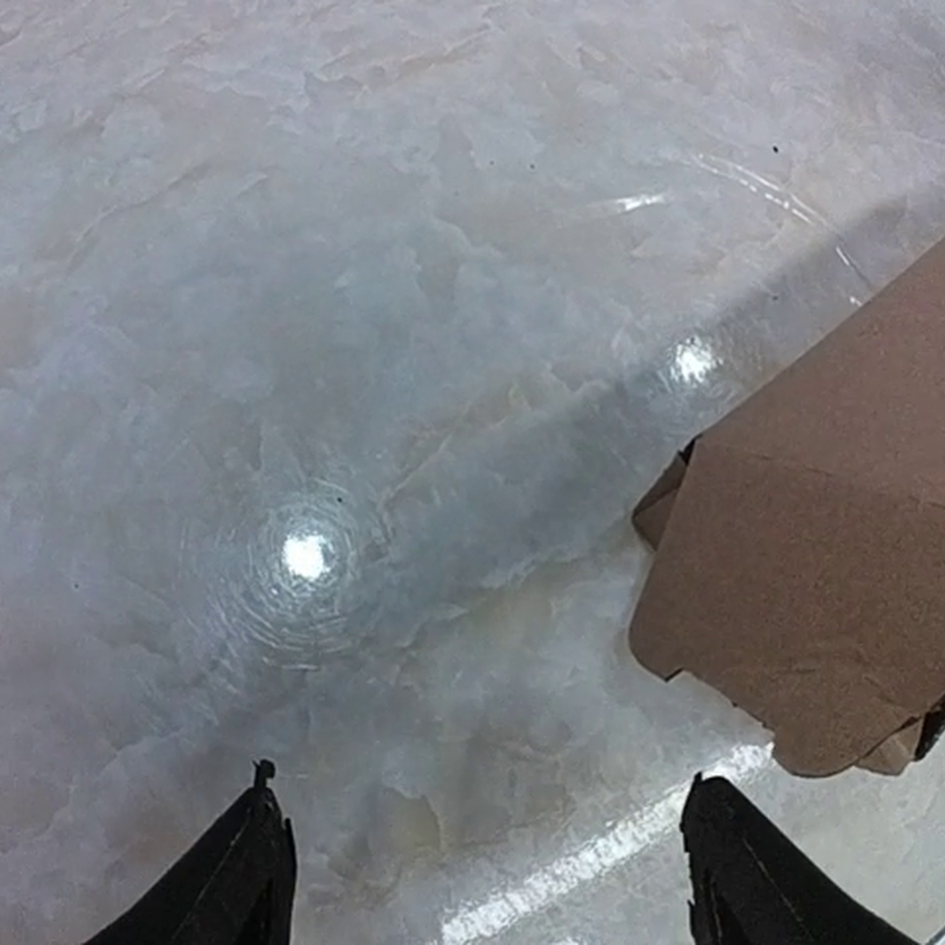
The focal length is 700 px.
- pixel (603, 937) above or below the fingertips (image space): below
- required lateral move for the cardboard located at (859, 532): right
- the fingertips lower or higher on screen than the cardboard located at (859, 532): lower
